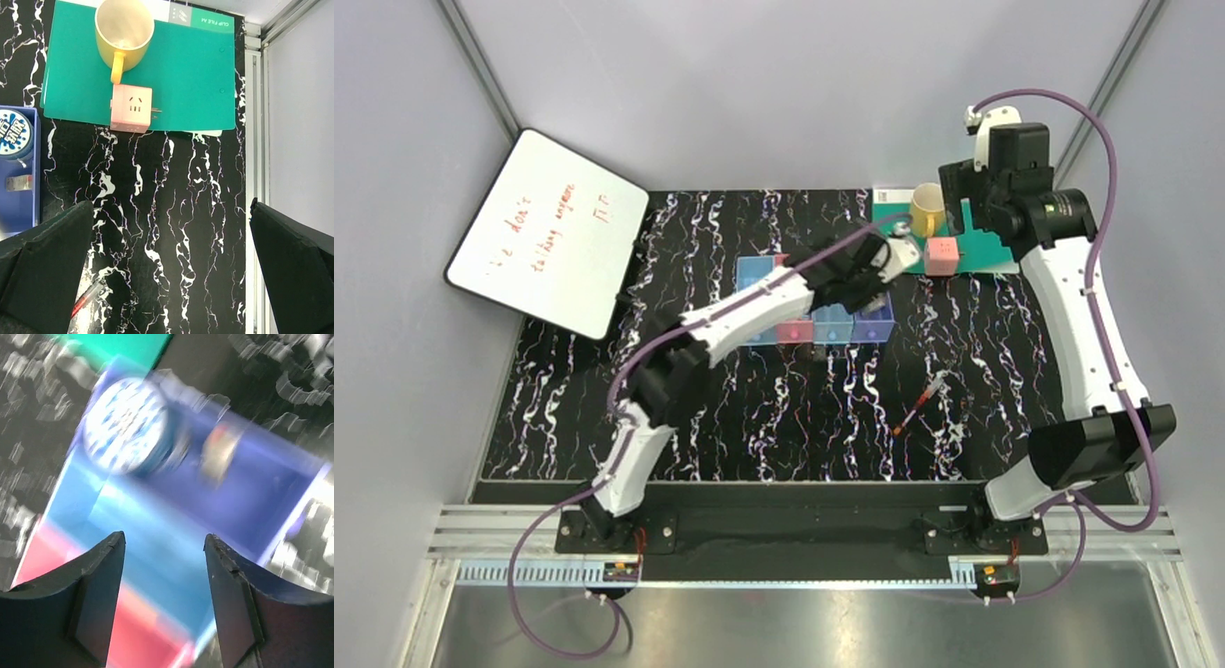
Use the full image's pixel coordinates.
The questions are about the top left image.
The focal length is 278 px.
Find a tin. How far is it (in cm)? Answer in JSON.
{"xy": [4, 133], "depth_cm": 35.1}
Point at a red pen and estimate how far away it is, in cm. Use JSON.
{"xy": [89, 296], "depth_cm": 42.8}
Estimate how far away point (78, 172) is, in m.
0.444
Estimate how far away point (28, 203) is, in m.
0.415
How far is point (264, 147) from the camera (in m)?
0.578
